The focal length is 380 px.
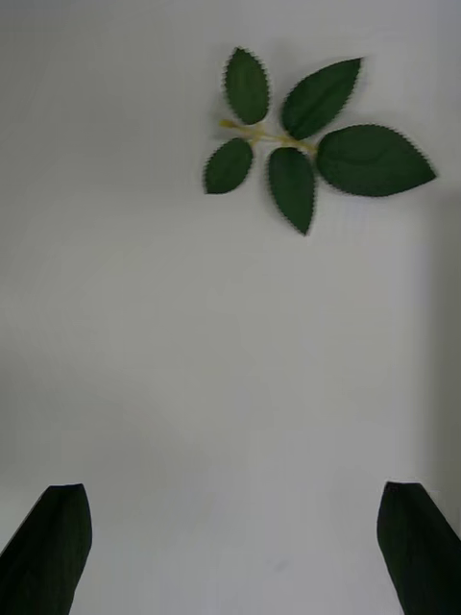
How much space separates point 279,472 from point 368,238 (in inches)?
7.04

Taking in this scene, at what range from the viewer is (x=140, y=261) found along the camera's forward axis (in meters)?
0.30

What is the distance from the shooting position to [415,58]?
234 mm

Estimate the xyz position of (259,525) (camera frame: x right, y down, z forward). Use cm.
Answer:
(2.6, 16.5, 28.6)

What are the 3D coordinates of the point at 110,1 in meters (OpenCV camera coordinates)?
(-0.089, -0.238, 0.289)

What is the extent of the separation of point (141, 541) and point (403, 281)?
11.59 inches

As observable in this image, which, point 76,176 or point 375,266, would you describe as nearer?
point 375,266

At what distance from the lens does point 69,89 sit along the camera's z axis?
305mm

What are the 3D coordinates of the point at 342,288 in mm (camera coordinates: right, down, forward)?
(80, -14, 257)

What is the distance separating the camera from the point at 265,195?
26.7 centimetres

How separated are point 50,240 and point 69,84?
12.8 centimetres

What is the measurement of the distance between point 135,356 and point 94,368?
41 mm

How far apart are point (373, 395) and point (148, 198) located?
21.9 centimetres

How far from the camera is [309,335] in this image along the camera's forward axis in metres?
0.27

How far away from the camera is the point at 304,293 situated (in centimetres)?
26.5

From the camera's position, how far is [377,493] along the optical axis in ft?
0.85

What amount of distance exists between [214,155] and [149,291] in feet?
0.37

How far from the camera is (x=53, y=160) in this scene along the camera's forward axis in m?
0.31

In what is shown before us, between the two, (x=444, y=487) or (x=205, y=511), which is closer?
(x=444, y=487)

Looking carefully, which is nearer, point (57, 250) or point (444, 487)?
point (444, 487)

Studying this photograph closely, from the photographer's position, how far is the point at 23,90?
0.32 meters
